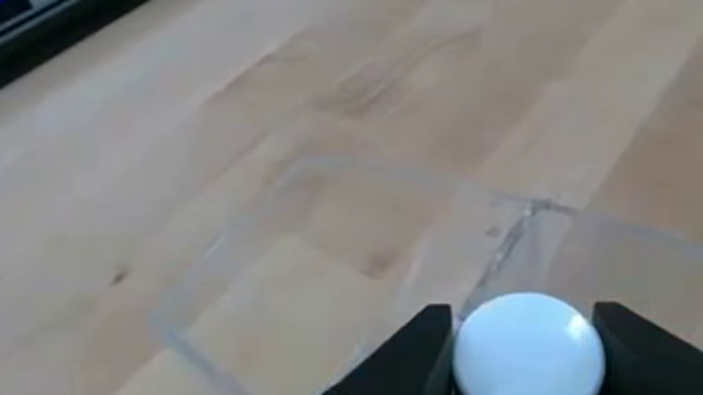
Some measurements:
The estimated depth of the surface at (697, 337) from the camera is 186 millimetres.
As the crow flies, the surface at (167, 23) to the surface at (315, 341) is 246 millimetres.
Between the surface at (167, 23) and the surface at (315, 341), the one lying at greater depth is the surface at (167, 23).
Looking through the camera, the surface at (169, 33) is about 384 millimetres away.
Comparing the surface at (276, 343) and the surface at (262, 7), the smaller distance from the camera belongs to the surface at (276, 343).
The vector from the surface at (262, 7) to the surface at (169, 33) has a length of 53 millimetres.
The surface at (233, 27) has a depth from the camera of 376 millimetres.
